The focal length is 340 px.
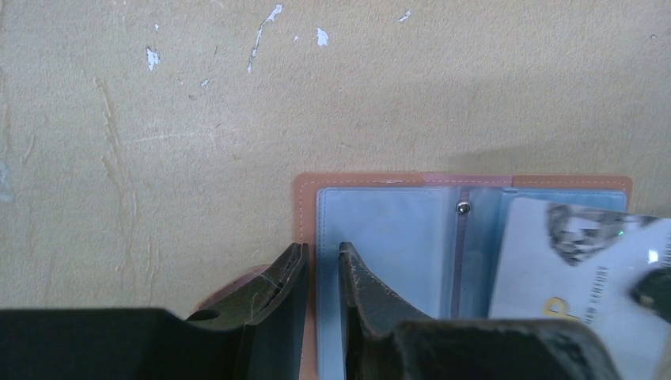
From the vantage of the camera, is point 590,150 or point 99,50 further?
point 590,150

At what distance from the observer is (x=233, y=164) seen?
0.491 feet

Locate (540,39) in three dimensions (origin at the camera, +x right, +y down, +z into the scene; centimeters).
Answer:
(9.0, -6.9, 15.2)

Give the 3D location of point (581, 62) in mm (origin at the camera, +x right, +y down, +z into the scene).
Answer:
(111, -60, 155)

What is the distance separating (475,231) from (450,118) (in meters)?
0.054

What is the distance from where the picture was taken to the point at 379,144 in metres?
0.154

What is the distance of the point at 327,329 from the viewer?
15.7 cm

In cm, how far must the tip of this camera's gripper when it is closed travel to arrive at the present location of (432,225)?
5.1

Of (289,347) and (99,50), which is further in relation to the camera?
(99,50)

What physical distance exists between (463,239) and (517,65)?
83 millimetres

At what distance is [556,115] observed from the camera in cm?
15.8

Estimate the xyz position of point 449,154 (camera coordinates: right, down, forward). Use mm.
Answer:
(50, -18, 157)

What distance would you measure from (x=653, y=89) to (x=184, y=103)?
21.6cm

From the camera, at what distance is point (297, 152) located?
15.1 centimetres

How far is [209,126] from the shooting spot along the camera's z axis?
14.6cm

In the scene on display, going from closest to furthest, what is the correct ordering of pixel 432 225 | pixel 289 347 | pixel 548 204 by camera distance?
pixel 289 347
pixel 548 204
pixel 432 225

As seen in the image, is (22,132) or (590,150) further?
(590,150)

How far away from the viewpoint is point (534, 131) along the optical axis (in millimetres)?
159

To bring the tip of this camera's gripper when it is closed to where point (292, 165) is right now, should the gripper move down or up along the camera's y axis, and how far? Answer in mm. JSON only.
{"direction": "up", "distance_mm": 37}

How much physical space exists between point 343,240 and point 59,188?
0.125m

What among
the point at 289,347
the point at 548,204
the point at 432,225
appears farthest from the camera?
the point at 432,225

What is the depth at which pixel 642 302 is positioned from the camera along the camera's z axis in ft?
0.362

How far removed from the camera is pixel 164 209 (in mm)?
150

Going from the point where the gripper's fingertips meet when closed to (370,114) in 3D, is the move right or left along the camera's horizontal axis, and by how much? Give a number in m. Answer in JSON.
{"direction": "right", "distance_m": 0.021}

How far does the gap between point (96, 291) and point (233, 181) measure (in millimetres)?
82

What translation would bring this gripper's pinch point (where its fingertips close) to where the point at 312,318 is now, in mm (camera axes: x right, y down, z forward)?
(-5, 33, 10)

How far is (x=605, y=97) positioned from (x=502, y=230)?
81 millimetres
